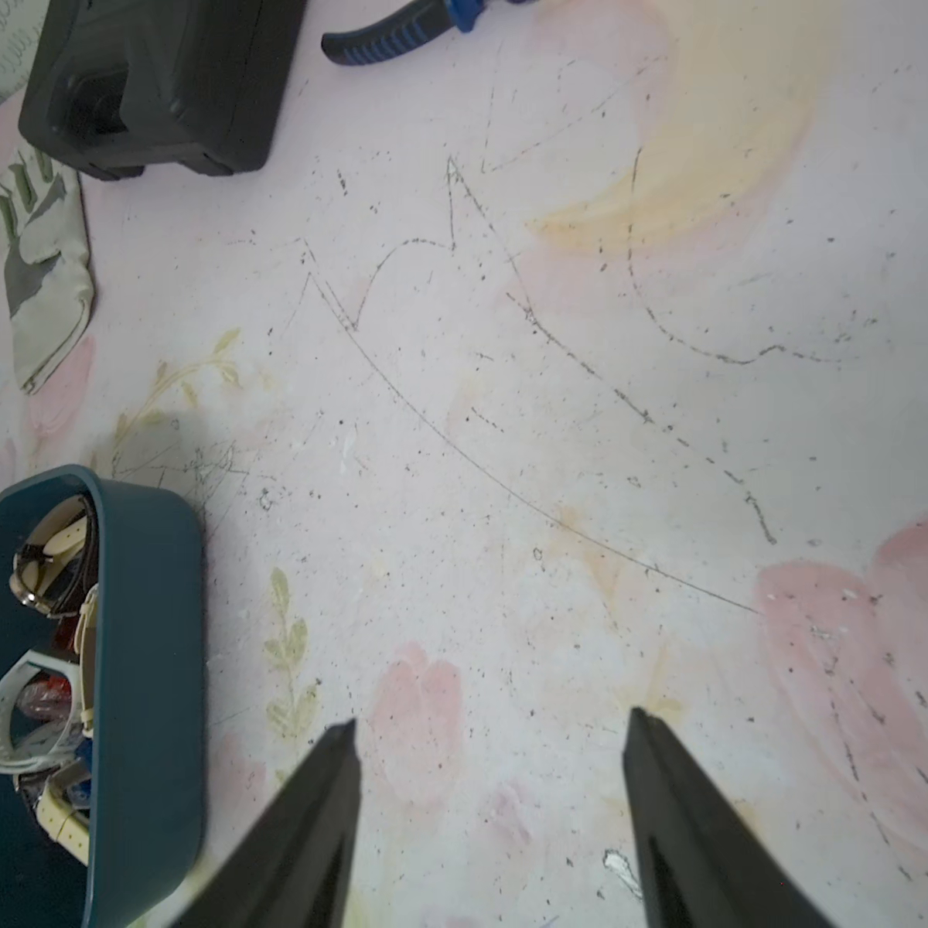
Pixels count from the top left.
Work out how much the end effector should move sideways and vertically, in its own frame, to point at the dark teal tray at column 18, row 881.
Left 28.5 cm; down 26.8 cm

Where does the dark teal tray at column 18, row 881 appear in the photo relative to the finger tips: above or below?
Below

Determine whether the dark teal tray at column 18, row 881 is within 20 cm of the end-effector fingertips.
No

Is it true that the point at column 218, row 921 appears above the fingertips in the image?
No

